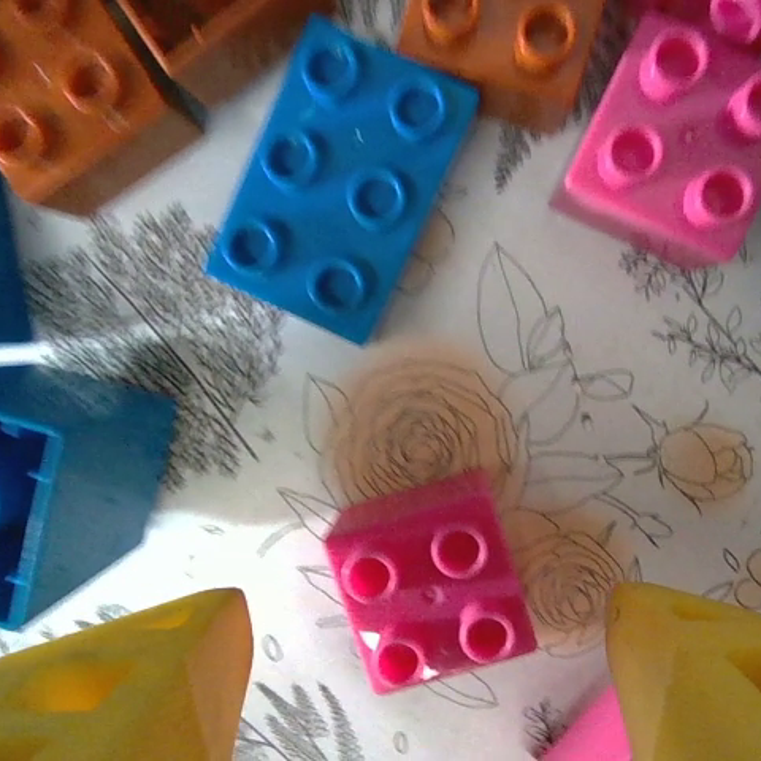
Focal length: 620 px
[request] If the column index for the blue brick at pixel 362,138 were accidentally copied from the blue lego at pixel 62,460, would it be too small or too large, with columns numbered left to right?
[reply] too small
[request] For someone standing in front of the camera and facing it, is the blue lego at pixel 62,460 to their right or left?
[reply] right
